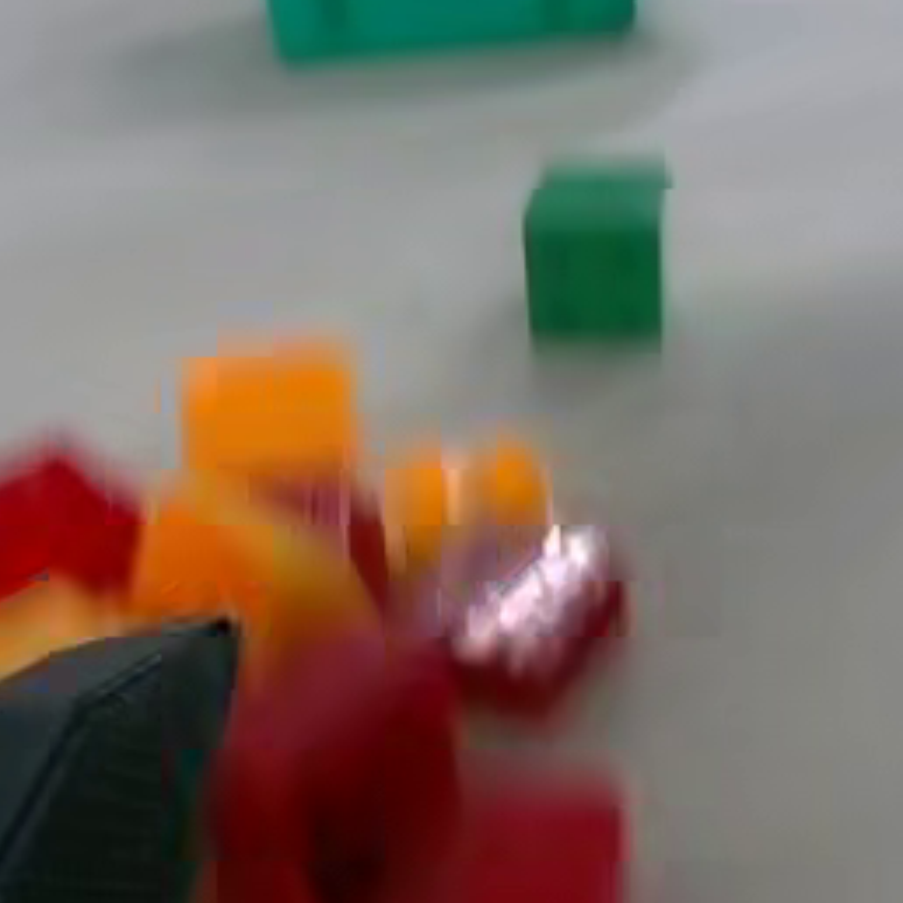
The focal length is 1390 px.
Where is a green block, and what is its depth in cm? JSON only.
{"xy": [596, 211], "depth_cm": 32.3}
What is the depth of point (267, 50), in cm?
56.8
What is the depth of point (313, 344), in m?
0.332
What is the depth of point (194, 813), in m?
0.093
